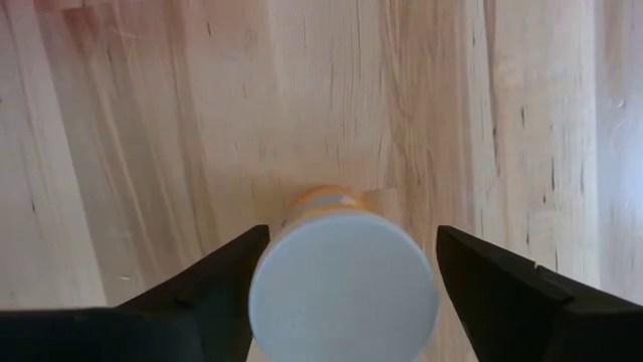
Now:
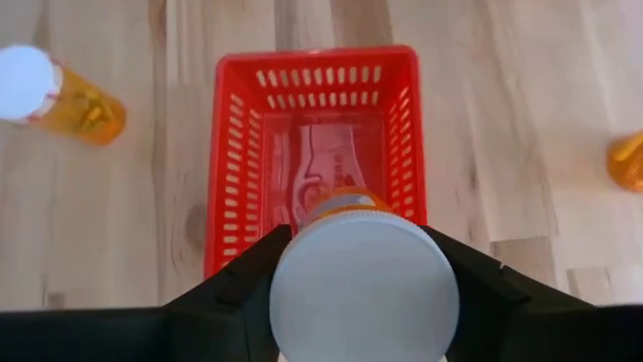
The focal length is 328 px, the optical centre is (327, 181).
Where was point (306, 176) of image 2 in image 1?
out of view
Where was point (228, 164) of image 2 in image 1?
out of view
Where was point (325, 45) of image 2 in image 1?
out of view
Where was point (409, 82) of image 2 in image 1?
out of view
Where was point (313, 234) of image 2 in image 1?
moved
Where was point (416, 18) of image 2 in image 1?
out of view
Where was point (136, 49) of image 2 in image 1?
out of view
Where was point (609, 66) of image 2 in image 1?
out of view
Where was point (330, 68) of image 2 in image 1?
out of view
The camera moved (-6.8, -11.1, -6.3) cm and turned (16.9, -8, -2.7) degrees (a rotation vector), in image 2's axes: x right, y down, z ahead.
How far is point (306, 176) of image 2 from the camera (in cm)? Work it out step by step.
Match in image 1: out of view, so can't triangulate
Depth by eye ≈ 22.6 cm
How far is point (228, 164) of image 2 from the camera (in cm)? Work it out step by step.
Match in image 1: out of view, so can't triangulate
Depth by eye ≈ 18.6 cm
